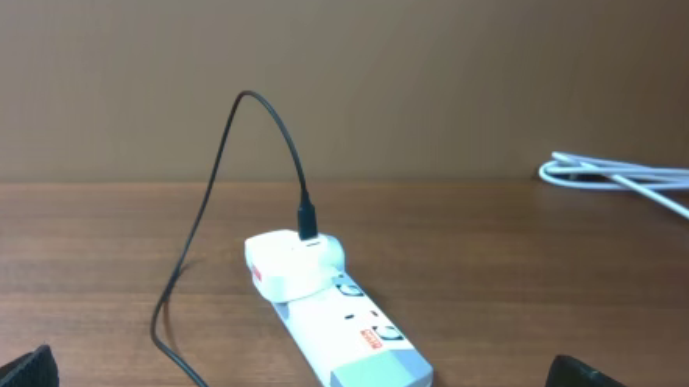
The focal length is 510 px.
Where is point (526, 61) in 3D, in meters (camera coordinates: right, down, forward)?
(0.213, -0.156, 0.617)

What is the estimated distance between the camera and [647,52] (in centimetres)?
62.7

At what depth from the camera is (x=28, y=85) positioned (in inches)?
22.39

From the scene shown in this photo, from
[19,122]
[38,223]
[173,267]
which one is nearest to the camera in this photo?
[173,267]

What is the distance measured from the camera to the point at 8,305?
395mm

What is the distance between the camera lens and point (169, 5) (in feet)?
1.798

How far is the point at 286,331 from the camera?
1.261ft

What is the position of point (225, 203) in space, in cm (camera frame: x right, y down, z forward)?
(-13.9, 1.2, 57.9)

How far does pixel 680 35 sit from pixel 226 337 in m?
0.613

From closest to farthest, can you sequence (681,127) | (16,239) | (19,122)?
1. (16,239)
2. (19,122)
3. (681,127)

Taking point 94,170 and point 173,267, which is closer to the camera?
point 173,267

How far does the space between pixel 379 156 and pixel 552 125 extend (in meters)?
0.219

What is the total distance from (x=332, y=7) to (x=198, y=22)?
152 mm

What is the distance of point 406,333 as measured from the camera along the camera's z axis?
0.390 m

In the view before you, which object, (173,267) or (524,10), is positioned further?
(524,10)

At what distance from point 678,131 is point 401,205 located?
1.244ft

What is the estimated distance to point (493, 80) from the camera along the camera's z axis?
624 mm

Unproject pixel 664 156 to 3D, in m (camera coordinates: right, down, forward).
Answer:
(0.413, -0.047, 0.690)

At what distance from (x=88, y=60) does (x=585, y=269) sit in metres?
0.572

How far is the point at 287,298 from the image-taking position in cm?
37.7

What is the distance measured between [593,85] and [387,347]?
466 mm

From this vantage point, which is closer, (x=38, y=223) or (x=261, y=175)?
(x=38, y=223)

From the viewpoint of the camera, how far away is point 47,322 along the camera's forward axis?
0.378 metres
